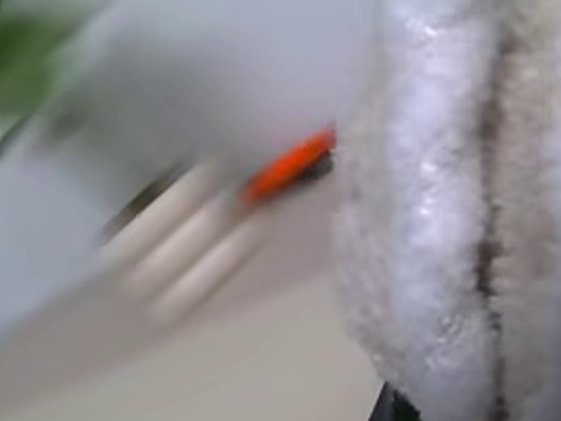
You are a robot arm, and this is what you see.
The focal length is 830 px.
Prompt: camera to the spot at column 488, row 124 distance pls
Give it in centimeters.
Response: 6.5cm

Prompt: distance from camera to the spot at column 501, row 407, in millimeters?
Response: 60mm

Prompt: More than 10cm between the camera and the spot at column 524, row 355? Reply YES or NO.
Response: NO

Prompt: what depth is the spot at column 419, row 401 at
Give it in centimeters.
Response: 6.2cm

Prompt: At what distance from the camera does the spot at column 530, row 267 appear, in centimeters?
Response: 5.9cm

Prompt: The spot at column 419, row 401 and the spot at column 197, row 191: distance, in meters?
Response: 0.622m

